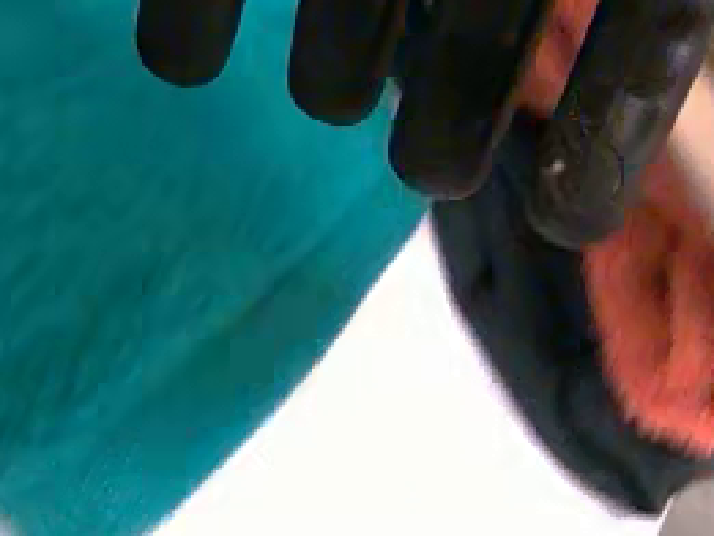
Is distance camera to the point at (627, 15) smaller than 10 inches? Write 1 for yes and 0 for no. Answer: 1
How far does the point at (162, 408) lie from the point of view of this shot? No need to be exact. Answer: Around 7 inches
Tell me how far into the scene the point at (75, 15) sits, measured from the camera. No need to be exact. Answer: Around 8 inches
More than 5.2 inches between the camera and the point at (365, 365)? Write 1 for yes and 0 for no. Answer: 1
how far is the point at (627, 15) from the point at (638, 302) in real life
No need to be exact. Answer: Around 5 inches
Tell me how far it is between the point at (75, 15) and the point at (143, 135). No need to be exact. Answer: Around 1 inch
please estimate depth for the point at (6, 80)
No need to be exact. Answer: Around 7 inches
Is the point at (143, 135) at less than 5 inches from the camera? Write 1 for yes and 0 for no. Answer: 0
